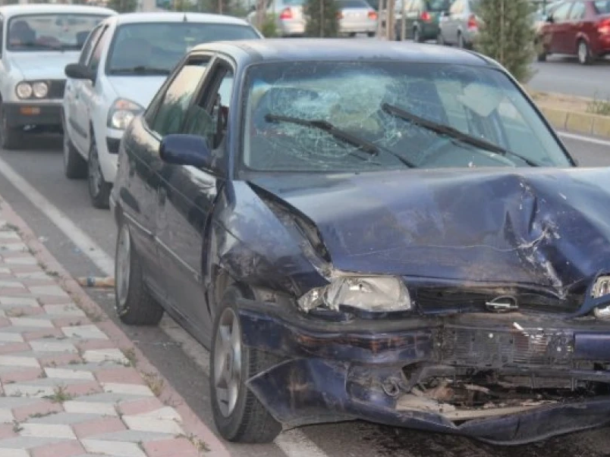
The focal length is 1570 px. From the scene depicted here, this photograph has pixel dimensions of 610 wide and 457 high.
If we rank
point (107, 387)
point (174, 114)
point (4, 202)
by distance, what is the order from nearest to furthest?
point (107, 387) → point (174, 114) → point (4, 202)

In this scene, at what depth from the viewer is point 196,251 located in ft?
20.8

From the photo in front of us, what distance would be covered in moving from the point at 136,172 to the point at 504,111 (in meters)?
1.96

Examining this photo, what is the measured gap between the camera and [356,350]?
5.10 m

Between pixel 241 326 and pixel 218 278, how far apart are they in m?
0.50

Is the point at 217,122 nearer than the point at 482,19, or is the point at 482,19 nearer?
the point at 217,122

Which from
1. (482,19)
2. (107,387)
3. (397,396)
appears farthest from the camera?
(482,19)

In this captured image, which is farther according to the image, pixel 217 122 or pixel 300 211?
pixel 217 122

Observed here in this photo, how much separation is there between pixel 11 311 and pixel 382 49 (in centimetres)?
242

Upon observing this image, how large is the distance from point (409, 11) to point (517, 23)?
21079 millimetres

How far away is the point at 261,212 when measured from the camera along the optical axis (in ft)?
18.9

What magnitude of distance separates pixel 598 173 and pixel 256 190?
1.33 metres

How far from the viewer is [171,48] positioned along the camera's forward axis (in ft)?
43.2

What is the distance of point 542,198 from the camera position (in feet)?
18.2

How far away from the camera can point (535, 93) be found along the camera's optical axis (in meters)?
23.3

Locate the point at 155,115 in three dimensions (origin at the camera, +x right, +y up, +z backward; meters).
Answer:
(-0.75, 0.57, -7.93)

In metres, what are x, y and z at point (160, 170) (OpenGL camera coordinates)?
(-0.66, 0.27, -7.22)

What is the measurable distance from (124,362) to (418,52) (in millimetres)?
1877

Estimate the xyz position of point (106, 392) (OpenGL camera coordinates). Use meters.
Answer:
(-0.79, -0.66, -6.29)

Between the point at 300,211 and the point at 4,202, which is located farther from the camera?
the point at 4,202

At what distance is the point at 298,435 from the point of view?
5934mm

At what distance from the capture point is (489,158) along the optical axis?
645 centimetres

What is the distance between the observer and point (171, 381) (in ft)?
22.6
